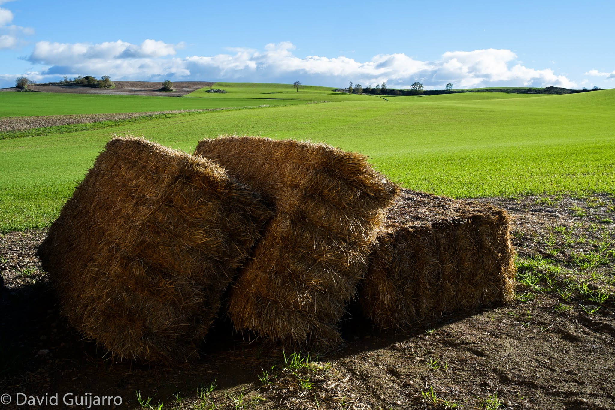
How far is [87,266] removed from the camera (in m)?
4.96

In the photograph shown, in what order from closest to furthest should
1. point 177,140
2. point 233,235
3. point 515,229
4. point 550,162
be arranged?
1. point 233,235
2. point 515,229
3. point 550,162
4. point 177,140

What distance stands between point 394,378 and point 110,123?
47.8m

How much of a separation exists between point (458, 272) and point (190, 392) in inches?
145

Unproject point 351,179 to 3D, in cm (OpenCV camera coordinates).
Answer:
(49, -28, 462)

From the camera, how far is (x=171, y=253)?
14.1 feet

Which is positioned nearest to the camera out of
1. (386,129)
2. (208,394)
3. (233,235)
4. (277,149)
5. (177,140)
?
(208,394)

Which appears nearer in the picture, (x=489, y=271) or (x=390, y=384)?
(x=390, y=384)

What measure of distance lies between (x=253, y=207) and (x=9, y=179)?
1888 centimetres

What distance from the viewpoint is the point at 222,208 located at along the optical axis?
14.5 feet

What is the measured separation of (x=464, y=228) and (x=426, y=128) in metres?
37.0

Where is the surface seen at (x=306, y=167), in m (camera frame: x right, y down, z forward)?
(-0.02, -0.43, 4.71)

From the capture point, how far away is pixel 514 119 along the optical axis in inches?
1758

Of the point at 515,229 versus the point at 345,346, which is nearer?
the point at 345,346

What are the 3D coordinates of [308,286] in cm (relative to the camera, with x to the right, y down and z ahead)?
(1, 89, 449)

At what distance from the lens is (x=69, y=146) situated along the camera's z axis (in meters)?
32.0

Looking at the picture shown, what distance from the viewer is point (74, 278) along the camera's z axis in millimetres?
5148

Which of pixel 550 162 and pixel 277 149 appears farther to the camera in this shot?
pixel 550 162

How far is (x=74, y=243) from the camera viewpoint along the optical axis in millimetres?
5555

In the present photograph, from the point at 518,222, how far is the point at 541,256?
82.8 inches

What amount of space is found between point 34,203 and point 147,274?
410 inches

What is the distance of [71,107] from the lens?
57938 millimetres

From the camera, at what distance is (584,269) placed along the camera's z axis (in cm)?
653
